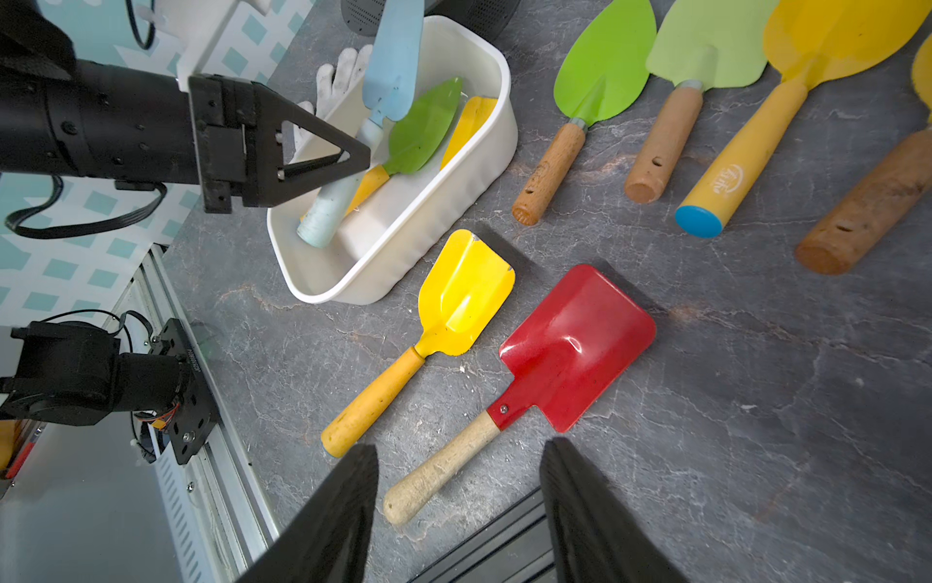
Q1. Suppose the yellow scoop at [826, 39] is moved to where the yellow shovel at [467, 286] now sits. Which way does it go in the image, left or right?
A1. left

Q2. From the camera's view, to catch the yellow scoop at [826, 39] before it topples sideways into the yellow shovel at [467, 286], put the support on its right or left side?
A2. left

